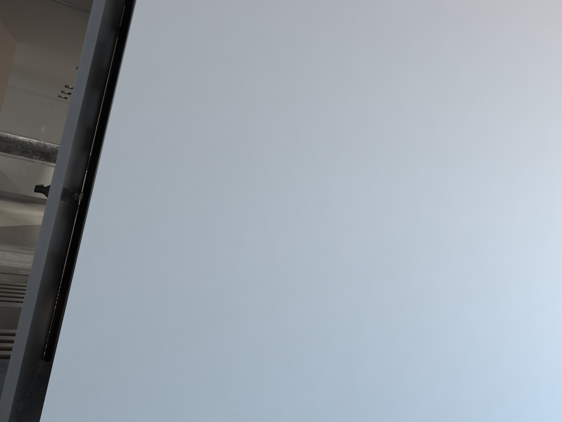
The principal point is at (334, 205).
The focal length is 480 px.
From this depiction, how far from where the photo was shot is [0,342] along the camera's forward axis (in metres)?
2.77

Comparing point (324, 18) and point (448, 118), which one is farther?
point (448, 118)

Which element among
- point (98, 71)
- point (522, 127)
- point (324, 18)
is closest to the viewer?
point (324, 18)

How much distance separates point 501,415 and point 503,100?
1278 mm

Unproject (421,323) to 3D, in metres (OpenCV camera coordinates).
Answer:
(0.33, 0.44, 1.80)

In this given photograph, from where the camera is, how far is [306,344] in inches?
63.5

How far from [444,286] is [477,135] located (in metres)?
0.59

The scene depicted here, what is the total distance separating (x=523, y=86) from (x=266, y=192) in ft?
3.74

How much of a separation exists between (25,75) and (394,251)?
377 inches

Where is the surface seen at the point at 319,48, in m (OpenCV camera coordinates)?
(-0.05, -0.51, 1.57)

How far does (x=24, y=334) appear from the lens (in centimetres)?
179

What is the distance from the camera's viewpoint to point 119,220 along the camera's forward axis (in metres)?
1.36

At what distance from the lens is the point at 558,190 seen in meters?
2.05

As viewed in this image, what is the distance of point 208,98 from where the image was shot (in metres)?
1.44

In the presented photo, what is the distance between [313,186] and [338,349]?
57 cm

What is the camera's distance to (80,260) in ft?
4.34

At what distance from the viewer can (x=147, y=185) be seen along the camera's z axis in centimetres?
138

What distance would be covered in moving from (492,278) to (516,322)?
236 millimetres

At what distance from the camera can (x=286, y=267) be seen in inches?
61.7

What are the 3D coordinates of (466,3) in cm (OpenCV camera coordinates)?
(49, -75, 179)

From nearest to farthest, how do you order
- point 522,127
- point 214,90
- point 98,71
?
point 214,90 → point 522,127 → point 98,71

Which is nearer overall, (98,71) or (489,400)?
(489,400)
